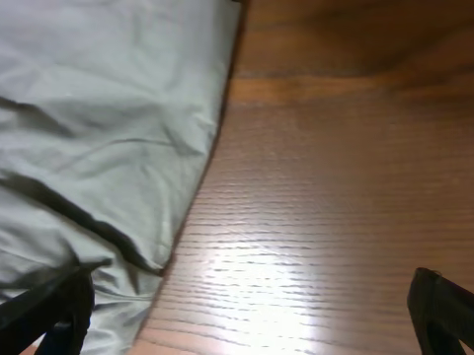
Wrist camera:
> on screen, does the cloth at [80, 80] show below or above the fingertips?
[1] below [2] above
2
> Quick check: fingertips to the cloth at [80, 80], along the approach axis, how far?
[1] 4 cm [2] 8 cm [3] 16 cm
3
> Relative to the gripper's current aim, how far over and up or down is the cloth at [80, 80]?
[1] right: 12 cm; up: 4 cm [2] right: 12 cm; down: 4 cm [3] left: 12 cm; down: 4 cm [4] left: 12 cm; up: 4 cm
4
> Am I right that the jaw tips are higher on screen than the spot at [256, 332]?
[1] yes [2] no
1
